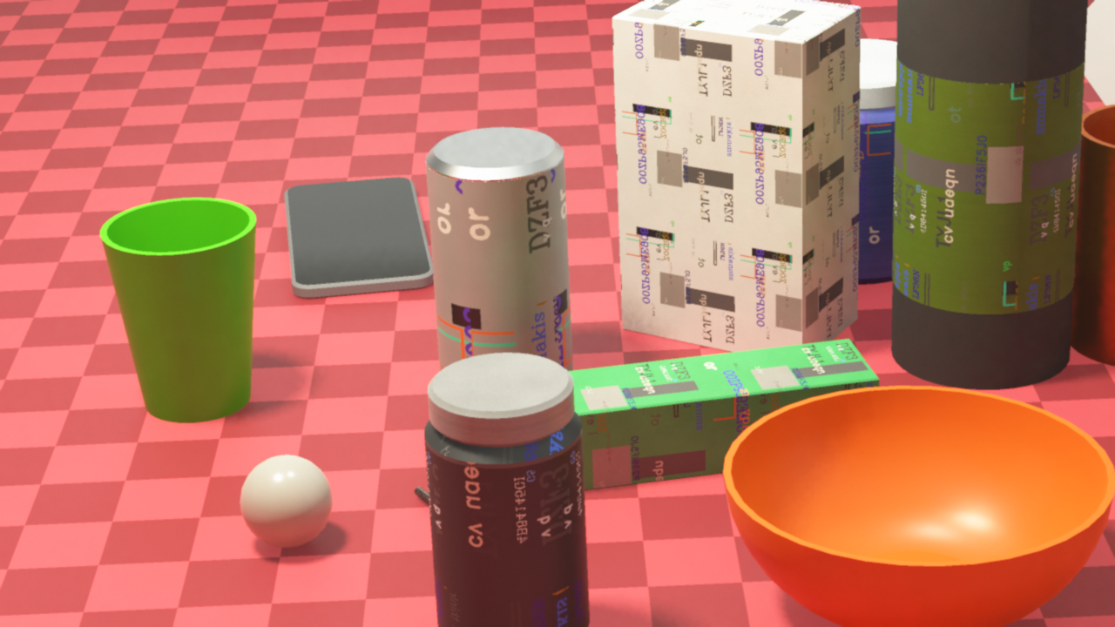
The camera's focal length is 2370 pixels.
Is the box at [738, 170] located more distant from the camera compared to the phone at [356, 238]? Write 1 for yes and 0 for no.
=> 0
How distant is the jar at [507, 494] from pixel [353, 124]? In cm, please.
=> 68.6 cm
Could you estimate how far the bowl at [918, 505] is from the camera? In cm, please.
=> 101.0 cm
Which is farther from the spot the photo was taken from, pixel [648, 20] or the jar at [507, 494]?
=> pixel [648, 20]
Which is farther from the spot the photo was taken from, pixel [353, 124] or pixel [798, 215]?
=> pixel [353, 124]
